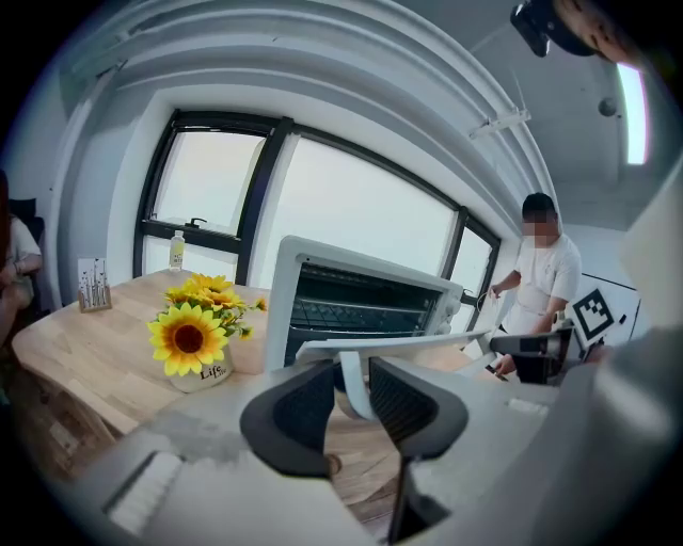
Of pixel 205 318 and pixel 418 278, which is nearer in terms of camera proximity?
pixel 205 318

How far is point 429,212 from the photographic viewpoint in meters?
1.27

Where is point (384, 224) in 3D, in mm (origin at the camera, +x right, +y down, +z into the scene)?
(320, -398, 1191)

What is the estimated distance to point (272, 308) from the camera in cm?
19.4

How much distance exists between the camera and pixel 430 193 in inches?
47.52

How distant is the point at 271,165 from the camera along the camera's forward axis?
831 mm

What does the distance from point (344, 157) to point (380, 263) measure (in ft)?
3.74

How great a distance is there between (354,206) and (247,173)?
77.5cm

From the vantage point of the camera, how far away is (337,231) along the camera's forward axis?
3.646 ft

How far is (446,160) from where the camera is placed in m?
0.86

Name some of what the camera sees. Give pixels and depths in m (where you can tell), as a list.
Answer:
- ceiling lamp (632, 112)
- toaster oven (363, 303): 0.276 m

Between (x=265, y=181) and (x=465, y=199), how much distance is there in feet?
5.26

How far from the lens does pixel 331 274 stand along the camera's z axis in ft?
0.78

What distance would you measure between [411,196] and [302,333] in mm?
1370

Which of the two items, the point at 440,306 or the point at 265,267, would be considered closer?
the point at 440,306

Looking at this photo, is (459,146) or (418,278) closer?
(418,278)

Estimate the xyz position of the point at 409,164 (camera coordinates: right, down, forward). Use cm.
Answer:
(49.4, -83.5, 101.6)

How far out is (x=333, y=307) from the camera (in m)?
0.25
